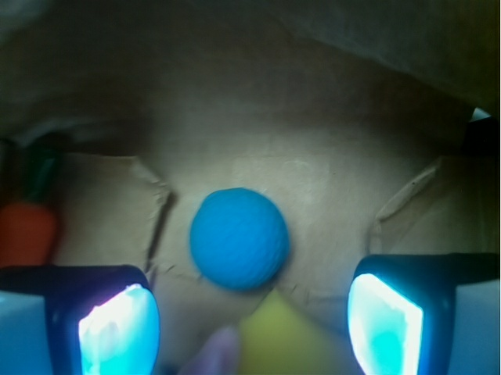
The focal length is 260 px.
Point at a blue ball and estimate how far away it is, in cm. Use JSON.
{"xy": [239, 238], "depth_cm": 9.5}
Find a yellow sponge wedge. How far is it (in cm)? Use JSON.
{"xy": [286, 340], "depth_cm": 9.1}
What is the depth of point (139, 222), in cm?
13.6
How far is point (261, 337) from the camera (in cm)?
9.2
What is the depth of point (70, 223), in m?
0.14
